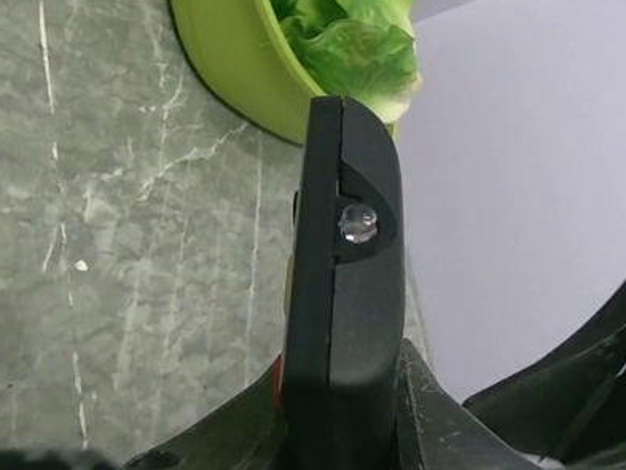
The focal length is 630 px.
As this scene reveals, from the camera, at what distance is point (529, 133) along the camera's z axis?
0.85 meters

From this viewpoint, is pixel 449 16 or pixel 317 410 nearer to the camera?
pixel 317 410

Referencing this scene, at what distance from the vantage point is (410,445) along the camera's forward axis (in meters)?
0.08

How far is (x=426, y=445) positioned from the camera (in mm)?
81

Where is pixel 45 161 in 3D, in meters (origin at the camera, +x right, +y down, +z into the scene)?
(-0.123, -0.033, 0.307)

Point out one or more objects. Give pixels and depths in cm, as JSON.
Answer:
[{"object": "remote control", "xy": [340, 351], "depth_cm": 6.9}]

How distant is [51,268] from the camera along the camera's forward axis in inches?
11.46

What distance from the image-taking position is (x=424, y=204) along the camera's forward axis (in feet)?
2.92

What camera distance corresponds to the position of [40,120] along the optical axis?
0.31 m

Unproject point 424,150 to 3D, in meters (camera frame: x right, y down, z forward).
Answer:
(0.164, -0.123, 0.910)

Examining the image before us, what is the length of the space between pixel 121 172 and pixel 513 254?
602 mm

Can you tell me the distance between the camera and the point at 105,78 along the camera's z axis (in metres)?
0.37

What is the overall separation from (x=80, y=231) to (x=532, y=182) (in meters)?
0.67

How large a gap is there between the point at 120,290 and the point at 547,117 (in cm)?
69.2

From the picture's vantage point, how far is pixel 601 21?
835mm

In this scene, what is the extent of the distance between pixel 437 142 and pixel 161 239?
61.4 cm

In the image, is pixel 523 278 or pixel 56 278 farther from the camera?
pixel 523 278

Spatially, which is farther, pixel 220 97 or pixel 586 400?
pixel 220 97
